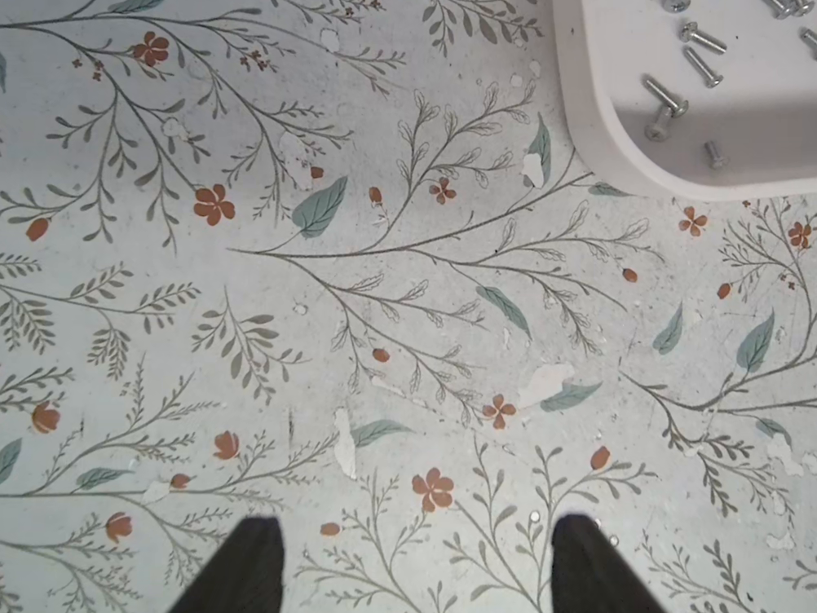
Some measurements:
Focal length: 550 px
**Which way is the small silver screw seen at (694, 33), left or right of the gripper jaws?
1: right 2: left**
1

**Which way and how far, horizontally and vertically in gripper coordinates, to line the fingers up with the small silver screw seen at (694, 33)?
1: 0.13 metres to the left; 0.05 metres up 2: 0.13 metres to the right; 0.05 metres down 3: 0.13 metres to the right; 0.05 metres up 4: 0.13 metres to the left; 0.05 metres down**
3

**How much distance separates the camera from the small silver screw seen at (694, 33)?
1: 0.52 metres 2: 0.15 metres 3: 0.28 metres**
3

